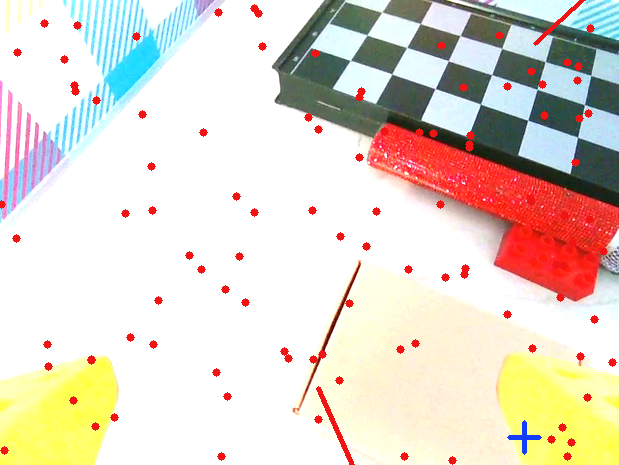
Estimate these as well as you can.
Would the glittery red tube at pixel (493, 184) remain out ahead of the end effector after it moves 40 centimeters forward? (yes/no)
No
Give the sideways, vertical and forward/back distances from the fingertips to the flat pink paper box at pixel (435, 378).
Right: 7.5 centimeters, then down: 9.7 centimeters, then forward: 9.0 centimeters
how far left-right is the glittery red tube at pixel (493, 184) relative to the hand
Right: 14.3 centimeters
